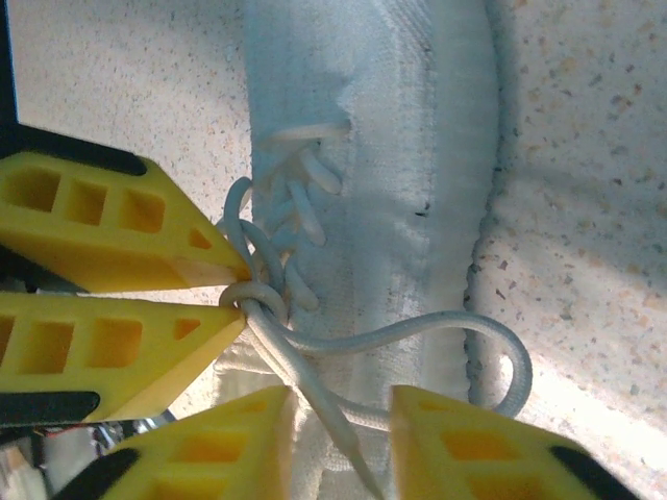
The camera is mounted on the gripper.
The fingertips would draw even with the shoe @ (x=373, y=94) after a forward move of 2.5 inches.
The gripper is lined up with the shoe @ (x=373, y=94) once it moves 0.4 inches to the right and 2.4 inches up.
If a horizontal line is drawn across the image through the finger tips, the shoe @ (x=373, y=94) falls above it.
